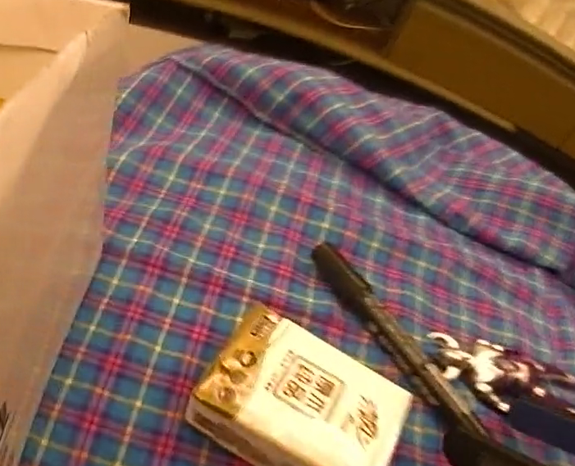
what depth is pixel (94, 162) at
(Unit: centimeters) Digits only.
16.8
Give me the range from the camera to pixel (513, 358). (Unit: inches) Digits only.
9.5
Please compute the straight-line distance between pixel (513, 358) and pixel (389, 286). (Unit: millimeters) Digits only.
78
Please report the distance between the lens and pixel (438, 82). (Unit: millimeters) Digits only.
1318
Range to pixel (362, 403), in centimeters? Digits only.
17.9
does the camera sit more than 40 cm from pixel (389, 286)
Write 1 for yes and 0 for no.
0
